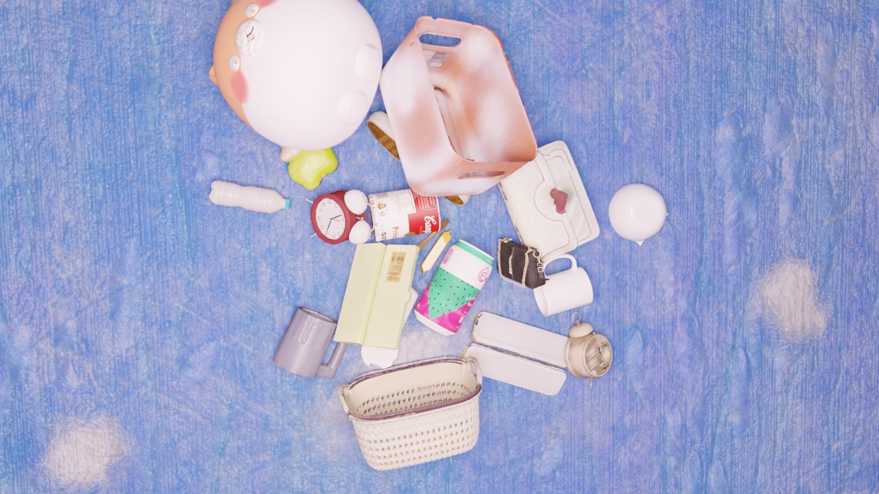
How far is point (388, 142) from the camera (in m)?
1.101
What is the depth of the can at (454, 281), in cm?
115.9
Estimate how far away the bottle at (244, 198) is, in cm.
111.6
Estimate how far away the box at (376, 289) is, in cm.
110.4
